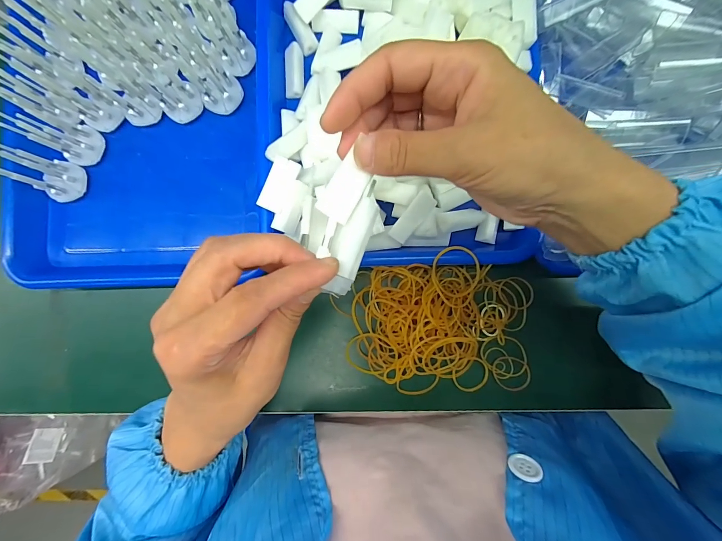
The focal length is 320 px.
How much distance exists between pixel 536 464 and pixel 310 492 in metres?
0.148

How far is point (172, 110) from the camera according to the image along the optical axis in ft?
1.007

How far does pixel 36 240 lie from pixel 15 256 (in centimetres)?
2.2

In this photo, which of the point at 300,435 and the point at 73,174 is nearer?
the point at 300,435

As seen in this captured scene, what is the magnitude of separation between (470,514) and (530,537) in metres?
0.031

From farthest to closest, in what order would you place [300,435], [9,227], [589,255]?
[9,227] > [300,435] > [589,255]

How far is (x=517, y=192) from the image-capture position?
14.1 centimetres

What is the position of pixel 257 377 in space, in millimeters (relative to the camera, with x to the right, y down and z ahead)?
(-54, 56, 168)

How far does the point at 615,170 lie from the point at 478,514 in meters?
0.197

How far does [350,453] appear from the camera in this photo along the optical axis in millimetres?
232

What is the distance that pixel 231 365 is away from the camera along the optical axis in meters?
0.164

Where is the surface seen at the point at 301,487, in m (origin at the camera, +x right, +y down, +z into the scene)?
(-0.039, 0.144, 0.212)

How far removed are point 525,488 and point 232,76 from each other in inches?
15.92

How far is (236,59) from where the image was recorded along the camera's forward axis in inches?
12.01

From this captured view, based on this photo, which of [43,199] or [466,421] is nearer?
[466,421]

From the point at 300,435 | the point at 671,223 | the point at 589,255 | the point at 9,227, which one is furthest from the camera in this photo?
the point at 9,227

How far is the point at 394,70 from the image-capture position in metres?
0.146

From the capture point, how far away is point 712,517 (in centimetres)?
17.8

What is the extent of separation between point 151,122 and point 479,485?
0.412 m

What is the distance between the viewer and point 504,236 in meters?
0.302

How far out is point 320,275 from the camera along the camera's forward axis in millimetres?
155

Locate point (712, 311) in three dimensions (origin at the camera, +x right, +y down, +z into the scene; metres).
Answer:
(0.167, 0.019, 0.152)

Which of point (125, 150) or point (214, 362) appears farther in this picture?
point (125, 150)
